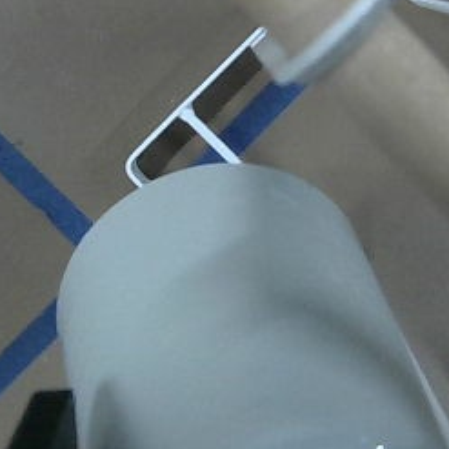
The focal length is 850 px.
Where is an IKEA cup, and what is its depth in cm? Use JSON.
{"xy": [233, 315], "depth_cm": 14.7}
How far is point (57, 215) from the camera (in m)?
0.283
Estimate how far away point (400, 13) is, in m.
0.273
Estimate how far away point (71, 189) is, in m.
0.283
